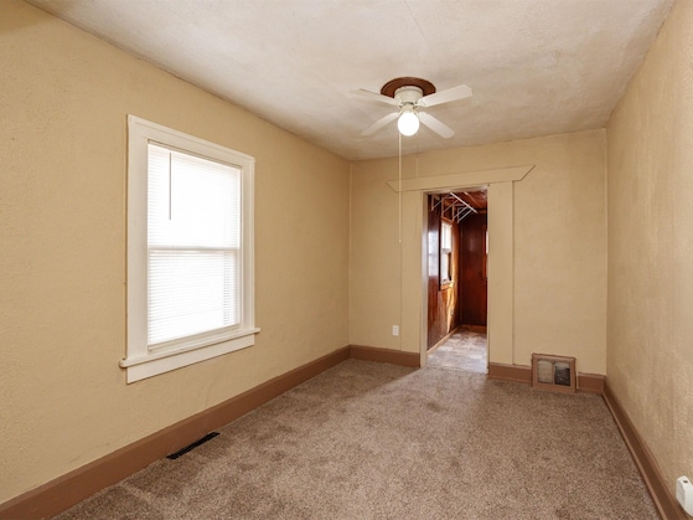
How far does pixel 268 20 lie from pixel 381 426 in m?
2.75

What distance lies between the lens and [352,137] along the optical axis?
3700mm

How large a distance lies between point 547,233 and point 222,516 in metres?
3.60

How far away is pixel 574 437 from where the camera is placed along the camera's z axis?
101 inches

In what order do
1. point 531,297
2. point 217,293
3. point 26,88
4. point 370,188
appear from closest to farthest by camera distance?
point 26,88
point 217,293
point 531,297
point 370,188

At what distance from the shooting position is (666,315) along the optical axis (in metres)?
1.80

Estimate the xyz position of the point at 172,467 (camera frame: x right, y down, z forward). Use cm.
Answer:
(-106, 126, 223)

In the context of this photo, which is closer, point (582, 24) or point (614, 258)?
point (582, 24)

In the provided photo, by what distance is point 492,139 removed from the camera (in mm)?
3768

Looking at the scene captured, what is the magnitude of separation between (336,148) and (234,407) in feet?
9.27

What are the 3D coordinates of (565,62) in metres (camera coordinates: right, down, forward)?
(1.38, -1.24, 2.27)

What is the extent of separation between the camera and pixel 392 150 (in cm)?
416

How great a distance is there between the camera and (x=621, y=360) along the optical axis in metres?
2.75

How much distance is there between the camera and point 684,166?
1.58 meters

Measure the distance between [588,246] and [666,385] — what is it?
2.02 m

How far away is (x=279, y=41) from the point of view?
2077mm

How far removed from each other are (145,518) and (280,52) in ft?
8.59

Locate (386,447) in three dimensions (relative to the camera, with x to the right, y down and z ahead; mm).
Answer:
(271, 1273, 2467)

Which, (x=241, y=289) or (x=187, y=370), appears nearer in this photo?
(x=187, y=370)

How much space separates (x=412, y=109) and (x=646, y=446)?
2.53 meters

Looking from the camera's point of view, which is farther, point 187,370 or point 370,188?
point 370,188

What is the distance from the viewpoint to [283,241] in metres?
3.48

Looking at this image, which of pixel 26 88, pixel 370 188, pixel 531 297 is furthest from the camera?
pixel 370 188
